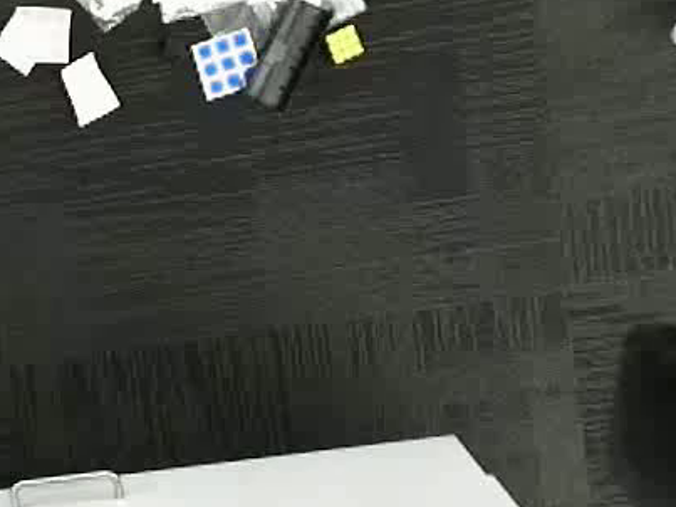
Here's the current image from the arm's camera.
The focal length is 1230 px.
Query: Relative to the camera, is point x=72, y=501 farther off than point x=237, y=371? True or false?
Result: false
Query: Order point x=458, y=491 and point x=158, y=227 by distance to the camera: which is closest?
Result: The nearer to the camera, of point x=458, y=491 and point x=158, y=227, is point x=458, y=491.
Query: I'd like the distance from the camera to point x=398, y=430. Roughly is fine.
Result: From the lens, point x=398, y=430 is about 1.4 m away.
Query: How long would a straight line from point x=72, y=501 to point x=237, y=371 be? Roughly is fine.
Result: Taking depth into account, point x=72, y=501 and point x=237, y=371 are 0.3 m apart.
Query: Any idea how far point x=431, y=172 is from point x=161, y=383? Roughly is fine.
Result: As the crow flies, point x=431, y=172 to point x=161, y=383 is 0.4 m.
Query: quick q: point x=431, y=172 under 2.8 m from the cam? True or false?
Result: true
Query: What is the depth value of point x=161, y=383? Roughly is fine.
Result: The camera is separated from point x=161, y=383 by 1.4 m.
